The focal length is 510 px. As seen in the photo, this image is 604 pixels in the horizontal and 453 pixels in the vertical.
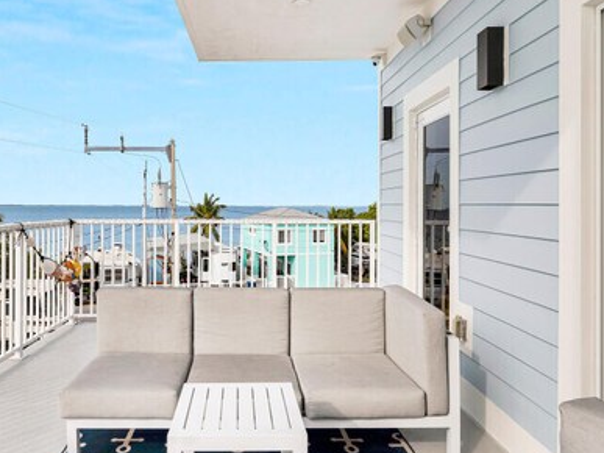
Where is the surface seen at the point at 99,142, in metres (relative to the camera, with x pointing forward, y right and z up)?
(31.65, -13.10, 5.37)

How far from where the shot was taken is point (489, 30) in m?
2.67

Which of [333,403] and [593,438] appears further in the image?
[333,403]

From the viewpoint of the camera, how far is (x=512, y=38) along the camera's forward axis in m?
2.61

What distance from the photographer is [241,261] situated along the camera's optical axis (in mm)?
5471

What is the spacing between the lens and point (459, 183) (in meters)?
3.25

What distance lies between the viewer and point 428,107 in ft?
13.0

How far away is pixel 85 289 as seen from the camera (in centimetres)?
554

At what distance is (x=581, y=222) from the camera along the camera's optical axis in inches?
82.1

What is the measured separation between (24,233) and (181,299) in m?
1.87

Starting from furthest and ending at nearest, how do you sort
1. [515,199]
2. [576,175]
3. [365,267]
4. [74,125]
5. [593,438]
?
[74,125] → [365,267] → [515,199] → [576,175] → [593,438]

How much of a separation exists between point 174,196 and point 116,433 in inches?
350

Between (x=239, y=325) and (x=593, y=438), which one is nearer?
(x=593, y=438)

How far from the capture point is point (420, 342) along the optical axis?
2456mm

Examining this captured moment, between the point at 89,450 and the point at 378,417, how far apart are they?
1.38 m

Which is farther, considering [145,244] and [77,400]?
[145,244]

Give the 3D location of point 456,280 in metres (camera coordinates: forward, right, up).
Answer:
(3.33, 0.94, -0.33)

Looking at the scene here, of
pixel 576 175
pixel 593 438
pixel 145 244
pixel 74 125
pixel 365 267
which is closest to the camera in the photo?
pixel 593 438

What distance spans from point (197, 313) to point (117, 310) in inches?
17.7

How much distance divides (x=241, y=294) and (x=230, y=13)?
2.16 metres

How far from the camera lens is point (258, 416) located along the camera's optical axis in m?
1.87

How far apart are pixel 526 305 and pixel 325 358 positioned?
1.02 meters

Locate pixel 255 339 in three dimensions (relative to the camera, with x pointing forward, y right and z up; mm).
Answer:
(2962, -279, -645)
